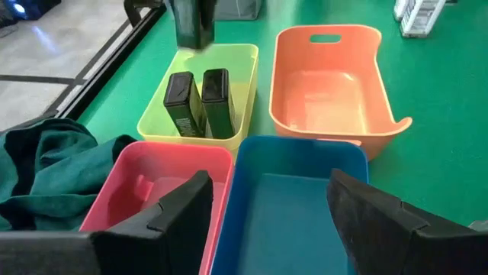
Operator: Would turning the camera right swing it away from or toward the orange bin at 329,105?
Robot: toward
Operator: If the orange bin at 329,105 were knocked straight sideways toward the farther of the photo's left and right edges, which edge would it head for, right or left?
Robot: left
